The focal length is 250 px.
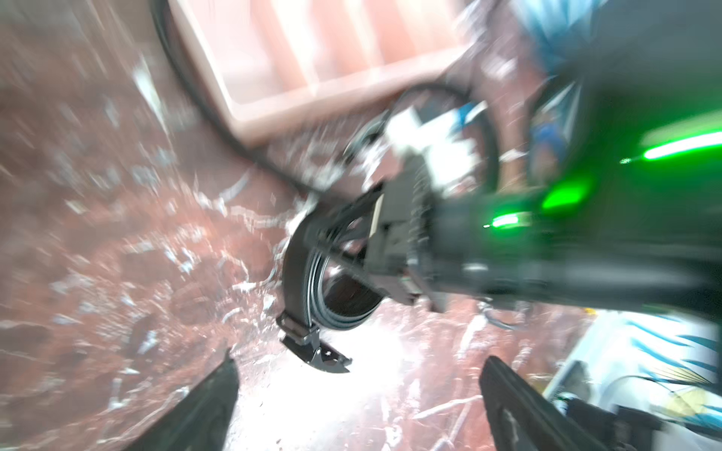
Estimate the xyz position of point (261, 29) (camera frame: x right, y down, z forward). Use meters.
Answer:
(-0.104, -0.192, 0.266)

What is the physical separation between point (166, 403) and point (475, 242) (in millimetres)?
263

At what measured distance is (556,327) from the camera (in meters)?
0.462

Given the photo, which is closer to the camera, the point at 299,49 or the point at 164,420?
the point at 164,420

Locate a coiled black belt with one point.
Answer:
[295, 273]

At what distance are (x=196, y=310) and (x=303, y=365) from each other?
0.369 ft

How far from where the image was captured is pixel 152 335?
20.5 centimetres

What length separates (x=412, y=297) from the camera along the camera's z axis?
0.151 metres

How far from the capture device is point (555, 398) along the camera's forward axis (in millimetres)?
434

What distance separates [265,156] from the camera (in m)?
0.258

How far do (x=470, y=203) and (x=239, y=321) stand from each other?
219 mm

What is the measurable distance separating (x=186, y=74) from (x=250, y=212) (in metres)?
0.129

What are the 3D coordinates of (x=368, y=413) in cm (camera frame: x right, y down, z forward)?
(0.9, 19.9, 28.3)

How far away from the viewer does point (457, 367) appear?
0.347 meters

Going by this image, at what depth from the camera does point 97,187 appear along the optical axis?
0.199m

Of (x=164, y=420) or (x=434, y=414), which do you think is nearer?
(x=164, y=420)

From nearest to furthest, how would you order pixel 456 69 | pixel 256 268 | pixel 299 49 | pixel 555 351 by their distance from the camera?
pixel 256 268 < pixel 299 49 < pixel 456 69 < pixel 555 351

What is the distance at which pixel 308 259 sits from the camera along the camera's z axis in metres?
0.199
